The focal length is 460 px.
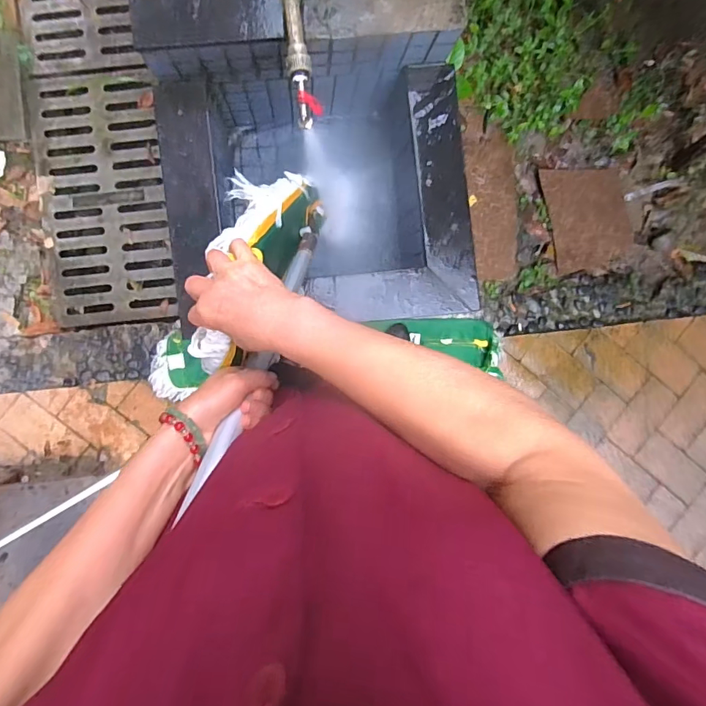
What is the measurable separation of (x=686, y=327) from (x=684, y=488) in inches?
18.64

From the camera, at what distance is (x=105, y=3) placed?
1.12 meters

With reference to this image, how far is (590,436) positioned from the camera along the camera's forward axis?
56.17 inches

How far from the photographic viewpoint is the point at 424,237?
98.2 cm

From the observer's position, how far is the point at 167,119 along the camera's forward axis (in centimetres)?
86.7

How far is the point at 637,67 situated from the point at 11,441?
2016mm

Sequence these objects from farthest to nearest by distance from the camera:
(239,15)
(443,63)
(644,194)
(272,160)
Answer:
(644,194) → (272,160) → (443,63) → (239,15)

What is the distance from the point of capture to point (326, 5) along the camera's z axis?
77.2cm

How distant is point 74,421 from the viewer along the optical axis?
1.23 metres

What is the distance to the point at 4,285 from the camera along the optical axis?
115.8 cm

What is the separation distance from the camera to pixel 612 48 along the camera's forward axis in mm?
1253

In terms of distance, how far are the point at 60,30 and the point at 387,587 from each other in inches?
60.68

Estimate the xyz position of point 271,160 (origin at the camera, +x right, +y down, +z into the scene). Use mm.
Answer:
(-219, -520, 1181)

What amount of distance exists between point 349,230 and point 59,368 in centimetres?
86.2

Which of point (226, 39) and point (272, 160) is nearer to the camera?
point (226, 39)

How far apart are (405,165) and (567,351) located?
726 millimetres

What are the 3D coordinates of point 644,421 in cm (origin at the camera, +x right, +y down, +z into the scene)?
(84.8, 18.8, 142.0)

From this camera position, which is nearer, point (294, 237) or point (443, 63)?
point (294, 237)

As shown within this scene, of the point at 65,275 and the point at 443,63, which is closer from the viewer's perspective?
the point at 443,63

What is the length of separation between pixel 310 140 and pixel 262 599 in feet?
3.75

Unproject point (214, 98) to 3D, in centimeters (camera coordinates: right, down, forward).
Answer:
(-29.5, -54.5, 91.9)

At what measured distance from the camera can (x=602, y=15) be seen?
1.21 metres

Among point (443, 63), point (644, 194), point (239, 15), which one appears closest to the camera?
point (239, 15)
